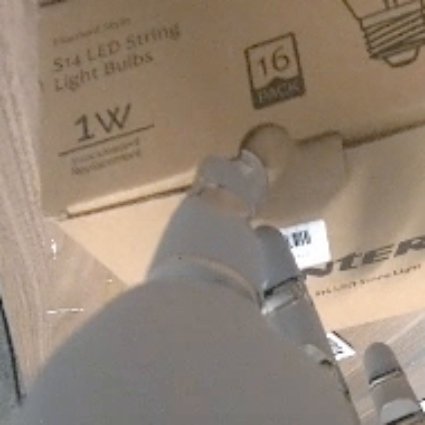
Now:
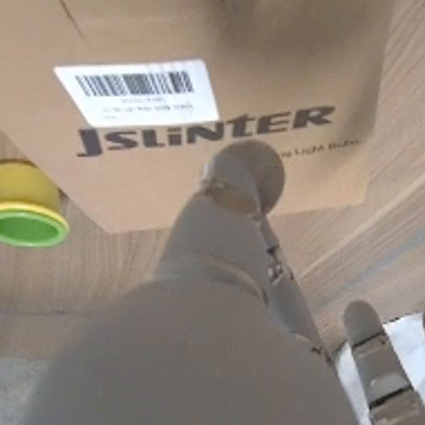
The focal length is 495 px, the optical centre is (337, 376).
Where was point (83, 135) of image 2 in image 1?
hidden
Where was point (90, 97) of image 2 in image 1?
hidden
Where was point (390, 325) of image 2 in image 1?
out of view
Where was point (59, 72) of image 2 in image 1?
hidden
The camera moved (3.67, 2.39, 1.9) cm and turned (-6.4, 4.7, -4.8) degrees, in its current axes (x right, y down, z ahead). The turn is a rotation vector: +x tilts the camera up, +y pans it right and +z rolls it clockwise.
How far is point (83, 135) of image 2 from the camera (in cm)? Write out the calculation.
Same point in image 1: hidden, so can't triangulate
Depth ≈ 19.3 cm
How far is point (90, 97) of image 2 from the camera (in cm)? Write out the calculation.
Same point in image 1: hidden, so can't triangulate
Depth ≈ 17.5 cm
